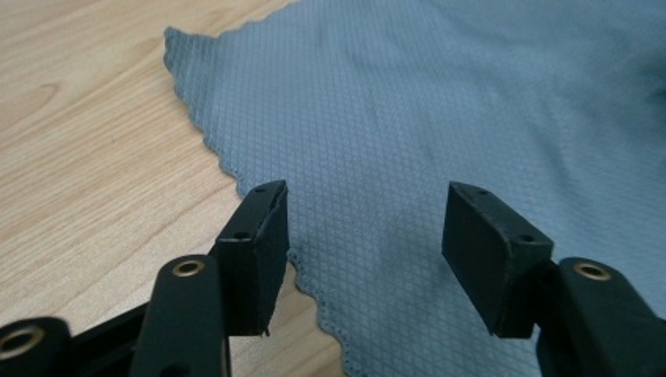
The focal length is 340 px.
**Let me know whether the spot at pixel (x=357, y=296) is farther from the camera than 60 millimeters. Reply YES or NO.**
YES.

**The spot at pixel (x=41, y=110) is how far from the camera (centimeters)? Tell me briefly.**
From the lens, the spot at pixel (x=41, y=110) is about 14.8 centimeters away.

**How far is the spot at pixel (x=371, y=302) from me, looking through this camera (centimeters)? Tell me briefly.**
The z-distance from the camera to the spot at pixel (x=371, y=302) is 10.6 centimeters.

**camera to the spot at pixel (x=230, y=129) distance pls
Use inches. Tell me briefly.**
The spot at pixel (x=230, y=129) has a depth from the camera of 5.5 inches.

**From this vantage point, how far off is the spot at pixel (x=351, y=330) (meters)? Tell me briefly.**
The range from the camera to the spot at pixel (x=351, y=330) is 0.102 meters.

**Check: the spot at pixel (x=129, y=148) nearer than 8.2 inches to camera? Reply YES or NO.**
YES.

